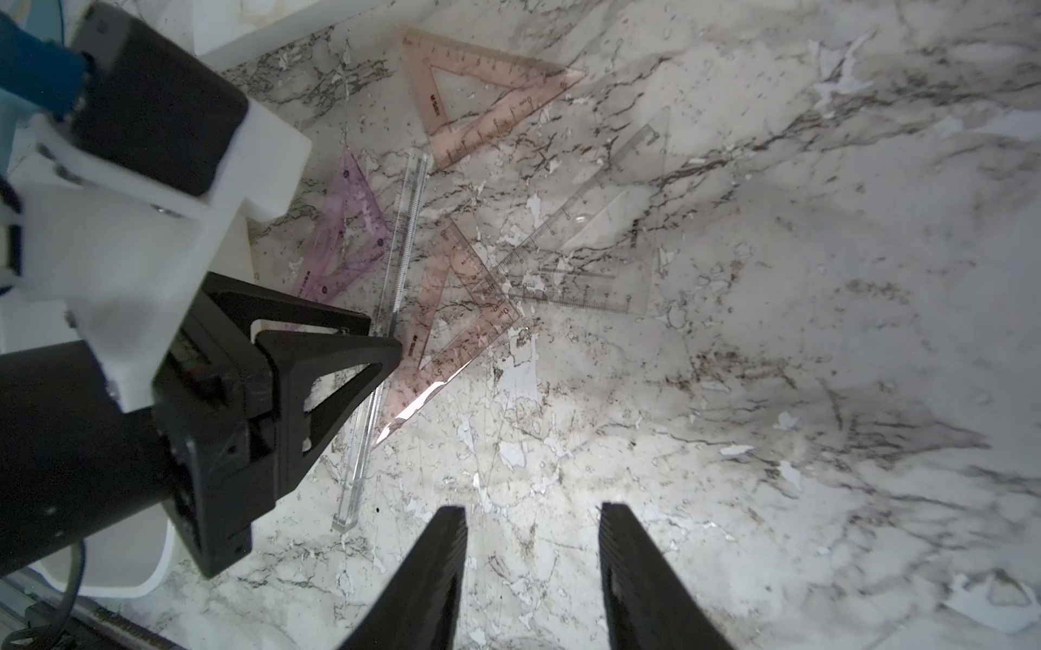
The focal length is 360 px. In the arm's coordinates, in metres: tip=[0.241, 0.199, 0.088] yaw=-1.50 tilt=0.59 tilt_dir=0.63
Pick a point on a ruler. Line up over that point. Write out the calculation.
Ruler: pixel (348, 206)
Spot straight below the gripper: (583, 441)
Offset right in the picture: about -0.142 m
Offset up in the picture: about 0.118 m
Picture right, in the arm's axes = (cos(yaw), sin(yaw)) = (cos(-1.50), sin(-1.50)) = (0.071, -0.997)
Picture up, in the arm's axes = (-sin(yaw), cos(yaw)) = (0.997, 0.071)
Move = offset right * picture right + offset up * picture up = -0.142 * (0.071, -0.997) + 0.118 * (0.997, 0.071) = (0.108, 0.150) m
Goal = tip + move = (0.241, 0.199) + (0.108, 0.150) = (0.349, 0.349) m
Distance to move = sqrt(0.108^2 + 0.150^2) = 0.185 m
Already lined up (within 0.02 m)? 0.185 >= 0.02, so no
